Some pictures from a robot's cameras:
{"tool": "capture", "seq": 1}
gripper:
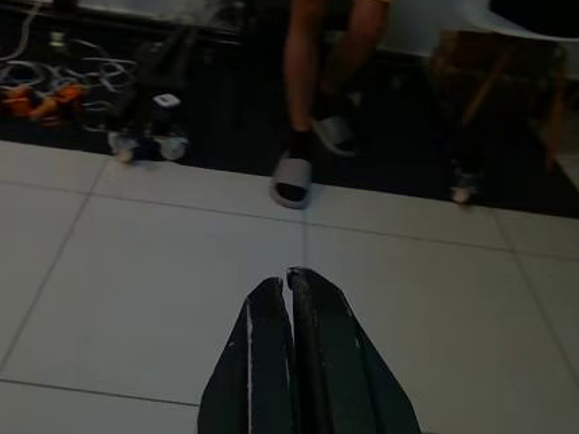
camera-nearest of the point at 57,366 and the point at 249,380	the point at 249,380
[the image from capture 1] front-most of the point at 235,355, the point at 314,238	the point at 235,355
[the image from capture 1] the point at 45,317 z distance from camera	1.014 m
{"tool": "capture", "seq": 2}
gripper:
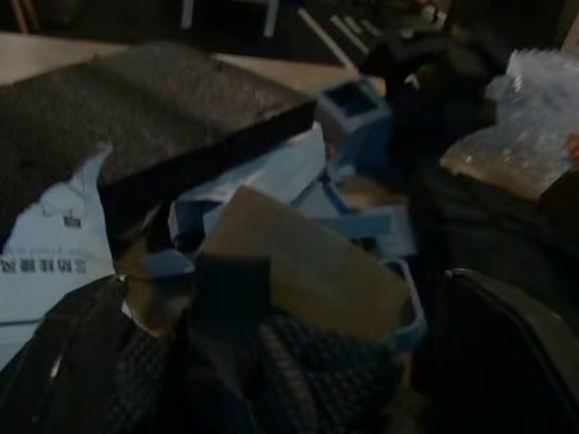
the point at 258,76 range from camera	0.322 m
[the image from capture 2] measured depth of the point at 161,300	0.241 m
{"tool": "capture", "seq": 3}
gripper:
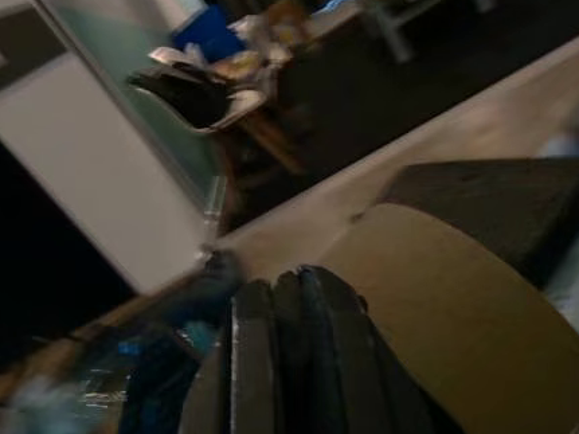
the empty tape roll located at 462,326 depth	0.118 m
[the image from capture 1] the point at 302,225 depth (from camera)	1.362 m
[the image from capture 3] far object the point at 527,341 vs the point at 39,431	the point at 39,431
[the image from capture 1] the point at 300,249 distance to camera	1.287 m
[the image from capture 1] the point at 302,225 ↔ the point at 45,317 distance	0.631 m
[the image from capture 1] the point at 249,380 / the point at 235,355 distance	0.007 m
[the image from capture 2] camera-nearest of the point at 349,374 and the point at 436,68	the point at 349,374
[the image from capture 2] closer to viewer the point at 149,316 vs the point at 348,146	the point at 149,316
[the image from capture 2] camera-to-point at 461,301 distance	0.101 m
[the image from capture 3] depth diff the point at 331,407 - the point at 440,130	-0.476 m
